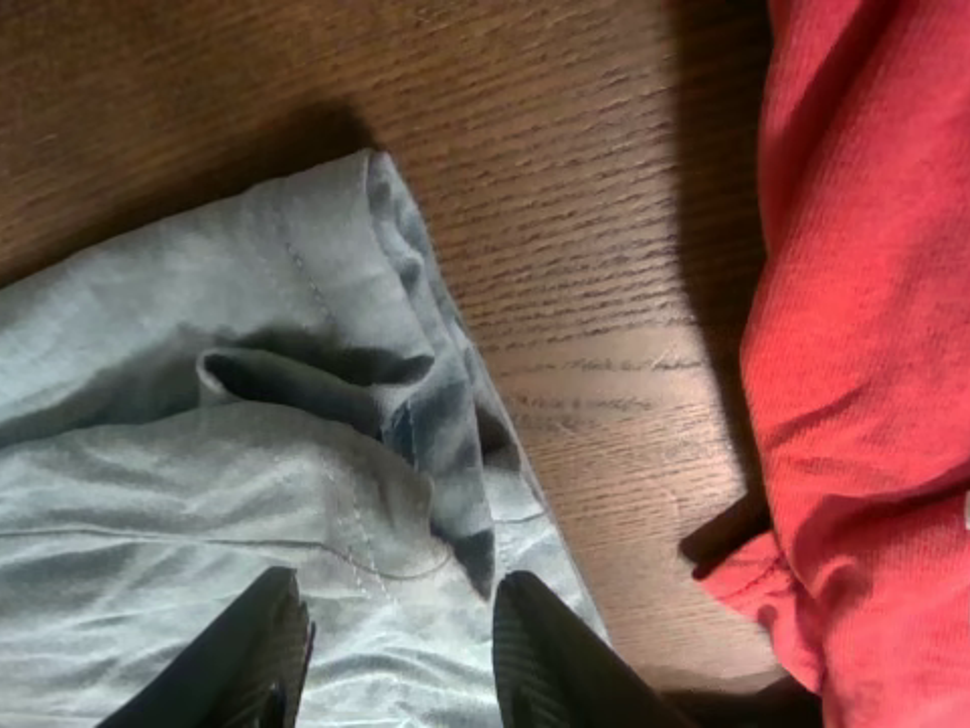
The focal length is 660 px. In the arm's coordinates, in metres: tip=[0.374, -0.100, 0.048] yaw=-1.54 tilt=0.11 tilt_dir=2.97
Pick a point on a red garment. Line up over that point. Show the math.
Red garment: pixel (894, 587)
Going straight down, the gripper lands at: (401, 433)
Offset right in the image ≈ 0.099 m
Offset up in the image ≈ -0.026 m
Image right, in the arm's axes = (cos(yaw), sin(yaw)) = (cos(-1.54), sin(-1.54)) = (0.031, -1.000)
Image up, in the arm's axes = (-sin(yaw), cos(yaw)) = (1.000, 0.031)
Move = offset right × image right + offset up × image up = 0.099 × (0.031, -1.000) + (-0.026) × (1.000, 0.031) = (-0.023, -0.100) m
New position = tip + move = (0.374, -0.100) + (-0.023, -0.100) = (0.351, -0.200) m
Distance to move = √((-0.023)² + (-0.100)²) = 0.103 m
Lined up before the move (within 0.02 m)? 0.103 ≥ 0.02, so no
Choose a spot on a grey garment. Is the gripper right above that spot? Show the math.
Grey garment: pixel (203, 411)
Going straight down, the gripper lands at: (401, 433)
Offset right in the image ≈ -0.040 m
Offset up in the image ≈ 0.003 m
Image right, in the arm's axes = (cos(yaw), sin(yaw)) = (cos(-1.54), sin(-1.54)) = (0.031, -1.000)
Image up, in the arm's axes = (-sin(yaw), cos(yaw)) = (1.000, 0.031)
Move = offset right × image right + offset up × image up = -0.040 × (0.031, -1.000) + 0.003 × (1.000, 0.031) = (0.002, 0.040) m
New position = tip + move = (0.374, -0.100) + (0.002, 0.040) = (0.376, -0.060) m
Distance to move = √(0.002² + 0.040²) = 0.040 m
Lined up (within 0.02 m)? 0.040 ≥ 0.02, so no
